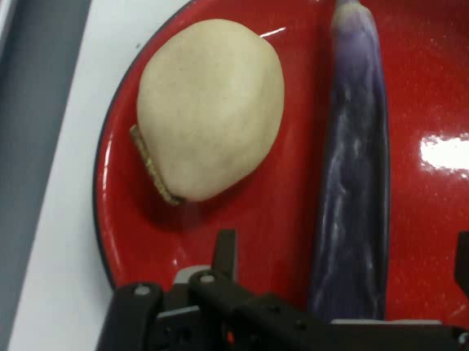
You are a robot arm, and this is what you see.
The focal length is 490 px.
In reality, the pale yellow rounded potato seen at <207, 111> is 8.0 centimeters wide.
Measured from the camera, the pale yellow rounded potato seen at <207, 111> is 22.2 centimeters away.
